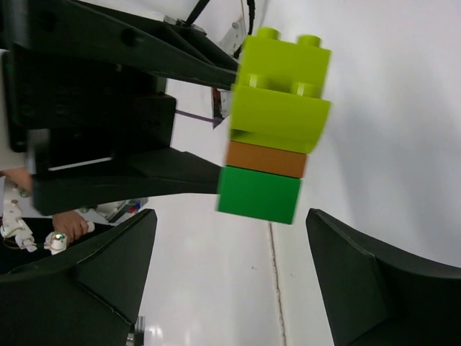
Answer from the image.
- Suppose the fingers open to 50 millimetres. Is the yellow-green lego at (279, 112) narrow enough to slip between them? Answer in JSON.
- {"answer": true}
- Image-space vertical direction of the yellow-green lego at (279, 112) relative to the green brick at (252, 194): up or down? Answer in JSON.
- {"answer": "up"}
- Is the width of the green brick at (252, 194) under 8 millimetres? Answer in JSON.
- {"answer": false}
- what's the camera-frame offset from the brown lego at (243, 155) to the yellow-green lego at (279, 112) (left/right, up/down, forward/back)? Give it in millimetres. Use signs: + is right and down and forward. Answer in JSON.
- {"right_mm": 12, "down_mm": -14, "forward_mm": -11}
